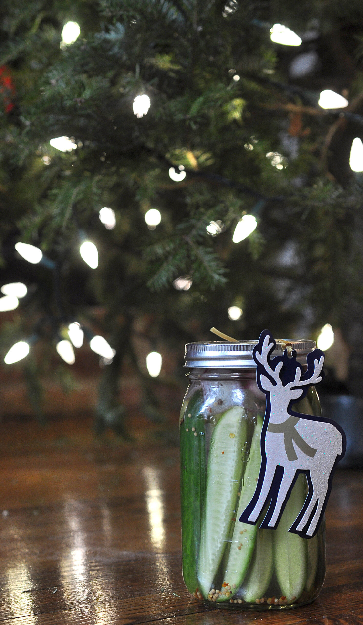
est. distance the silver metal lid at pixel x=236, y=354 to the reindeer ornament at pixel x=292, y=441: 0.066 metres
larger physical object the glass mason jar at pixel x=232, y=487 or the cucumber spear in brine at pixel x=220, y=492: the glass mason jar
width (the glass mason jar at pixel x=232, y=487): 0.082 metres
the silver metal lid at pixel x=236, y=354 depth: 0.557 metres
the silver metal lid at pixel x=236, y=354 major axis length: 0.085 metres
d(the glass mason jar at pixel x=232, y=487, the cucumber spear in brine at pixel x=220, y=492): 0.009 metres
